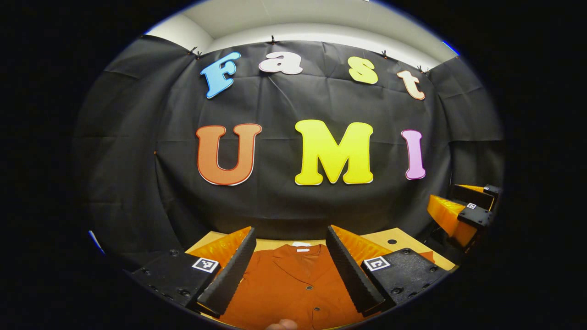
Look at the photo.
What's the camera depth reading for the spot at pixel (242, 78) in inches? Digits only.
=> 22.5
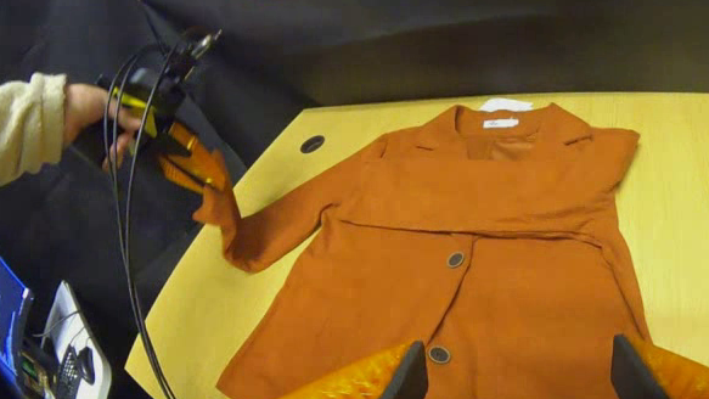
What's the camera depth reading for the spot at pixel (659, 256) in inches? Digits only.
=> 12.1
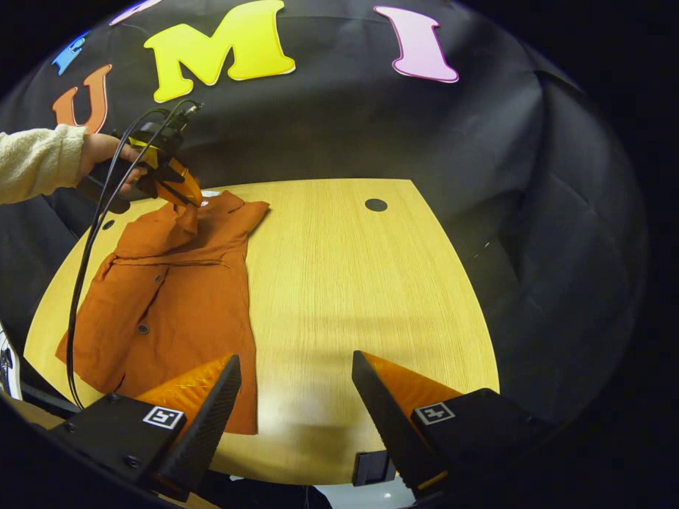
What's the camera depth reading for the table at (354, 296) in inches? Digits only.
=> 15.0
